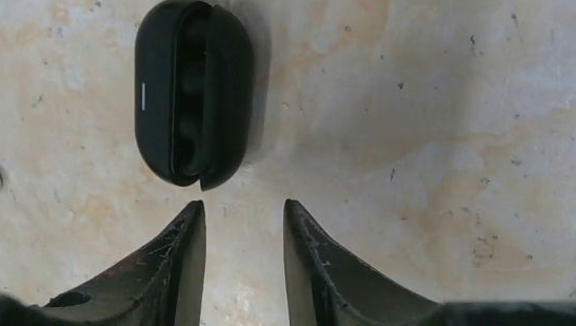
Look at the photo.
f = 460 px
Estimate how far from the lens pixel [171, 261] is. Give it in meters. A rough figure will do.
Roughly 0.09 m.
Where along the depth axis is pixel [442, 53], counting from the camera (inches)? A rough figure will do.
Roughly 5 in.
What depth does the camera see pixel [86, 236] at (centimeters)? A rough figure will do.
Roughly 23 cm.
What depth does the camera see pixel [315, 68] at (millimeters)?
Roughly 152 mm.
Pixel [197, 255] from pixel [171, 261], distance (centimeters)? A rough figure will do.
Roughly 2 cm.
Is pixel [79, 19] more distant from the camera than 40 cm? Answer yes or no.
No.
